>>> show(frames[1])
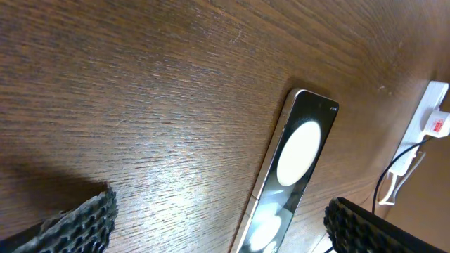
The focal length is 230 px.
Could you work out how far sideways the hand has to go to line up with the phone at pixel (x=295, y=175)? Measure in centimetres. right 5.8 cm
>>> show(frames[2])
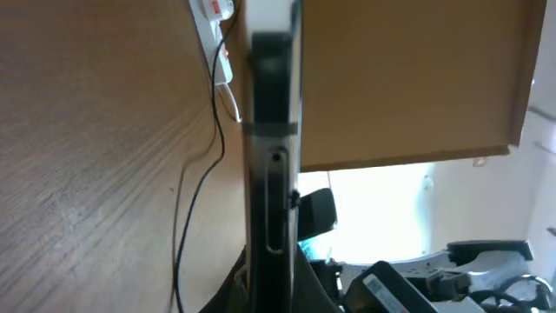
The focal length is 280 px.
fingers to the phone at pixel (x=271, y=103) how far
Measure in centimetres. 6.0 cm
